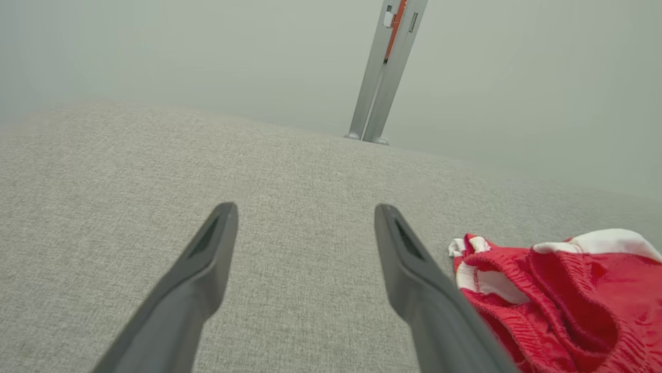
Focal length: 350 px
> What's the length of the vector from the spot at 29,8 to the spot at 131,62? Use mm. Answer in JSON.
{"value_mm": 212}
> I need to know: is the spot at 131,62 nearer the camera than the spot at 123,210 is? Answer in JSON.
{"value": false}
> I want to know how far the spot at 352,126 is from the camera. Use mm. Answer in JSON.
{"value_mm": 789}
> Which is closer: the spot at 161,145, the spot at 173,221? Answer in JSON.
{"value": "spot at 173,221"}
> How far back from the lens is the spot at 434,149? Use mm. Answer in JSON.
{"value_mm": 824}
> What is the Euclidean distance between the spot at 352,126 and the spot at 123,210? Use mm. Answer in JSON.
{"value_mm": 603}
